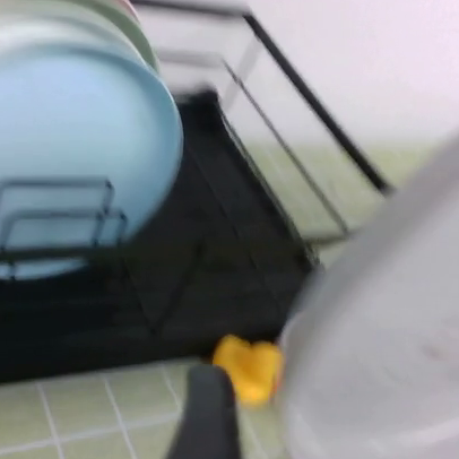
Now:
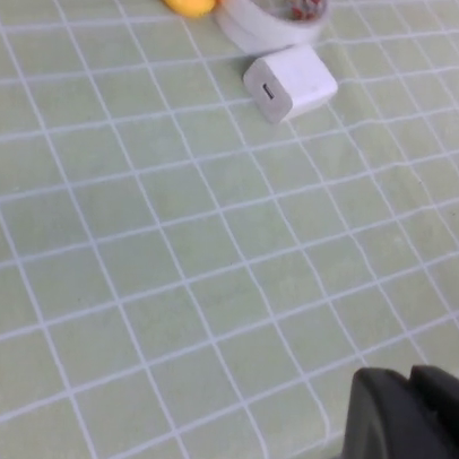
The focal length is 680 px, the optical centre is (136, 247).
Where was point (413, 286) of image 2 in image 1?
out of view
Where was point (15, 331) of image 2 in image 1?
out of view
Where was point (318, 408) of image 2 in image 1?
out of view
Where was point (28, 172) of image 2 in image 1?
out of view
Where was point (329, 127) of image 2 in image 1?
out of view
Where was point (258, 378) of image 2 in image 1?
out of view
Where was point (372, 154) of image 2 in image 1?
out of view
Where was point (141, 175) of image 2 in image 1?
out of view
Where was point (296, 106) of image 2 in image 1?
out of view
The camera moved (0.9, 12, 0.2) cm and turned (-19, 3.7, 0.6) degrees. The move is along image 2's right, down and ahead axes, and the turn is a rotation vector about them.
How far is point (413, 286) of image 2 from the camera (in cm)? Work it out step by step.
Match in image 1: out of view, so can't triangulate
Estimated depth ≈ 48.5 cm
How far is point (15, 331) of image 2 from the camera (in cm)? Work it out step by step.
Match in image 1: out of view, so can't triangulate
Estimated depth ≈ 36.6 cm
